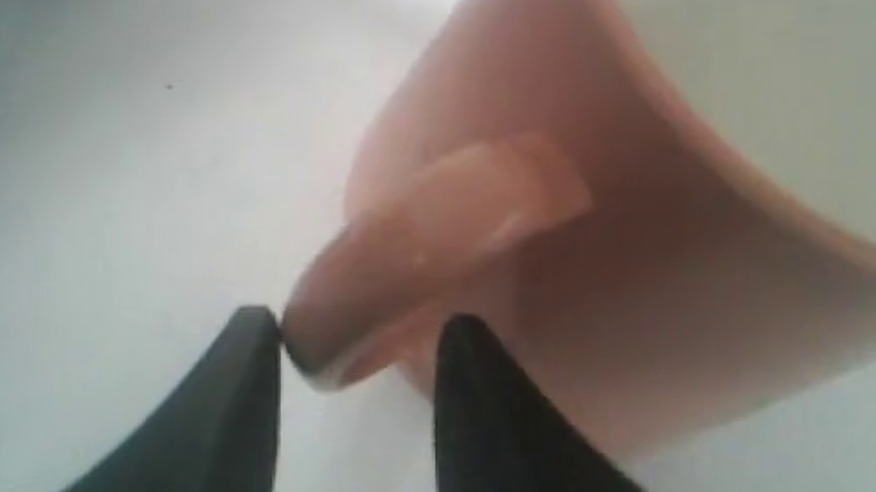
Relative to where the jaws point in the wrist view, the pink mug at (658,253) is 1 inch up.
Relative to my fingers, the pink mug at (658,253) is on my right.
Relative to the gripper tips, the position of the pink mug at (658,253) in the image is higher.
